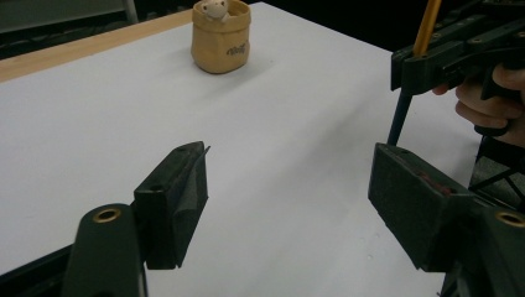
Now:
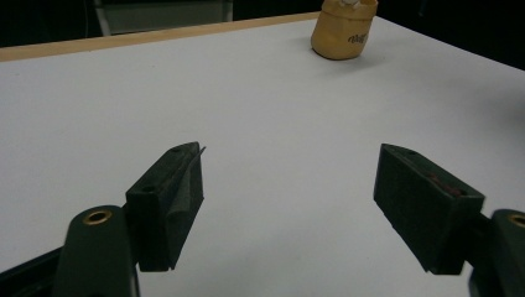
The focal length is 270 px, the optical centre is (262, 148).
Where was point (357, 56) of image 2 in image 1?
[242, 64]
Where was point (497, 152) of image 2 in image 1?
[366, 158]
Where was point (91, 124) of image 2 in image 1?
out of view
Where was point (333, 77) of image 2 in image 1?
[217, 97]
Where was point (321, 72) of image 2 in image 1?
[203, 93]
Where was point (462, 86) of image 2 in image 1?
[344, 82]
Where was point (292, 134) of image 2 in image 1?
hidden
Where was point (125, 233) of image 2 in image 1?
on the gripper
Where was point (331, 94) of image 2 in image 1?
[212, 122]
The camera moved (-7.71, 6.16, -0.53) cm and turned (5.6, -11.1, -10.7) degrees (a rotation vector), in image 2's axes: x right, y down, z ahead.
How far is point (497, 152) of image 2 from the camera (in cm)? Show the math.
Match in image 1: (366, 158)
Lens distortion: small
With the camera's turn undone = (366, 158) rotated by (-5.6, 11.1, 10.7) degrees = (426, 214)
Shift in x = 426 − 497 = -71 px
Pixels from centre = 426 − 262 = 164 px
Depth = (focal length × move right − pixels from centre × move ahead) ÷ shift = (270 × (-7.71) − 164 × (-0.53)) ÷ (-71) = (-2081.7 − (-86.92)) ÷ (-71) = -1994.78 ÷ (-71) = 28.1 cm
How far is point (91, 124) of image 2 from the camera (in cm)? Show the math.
Match in image 1: out of view, so can't triangulate
Estimated depth ≈ 24.4 cm
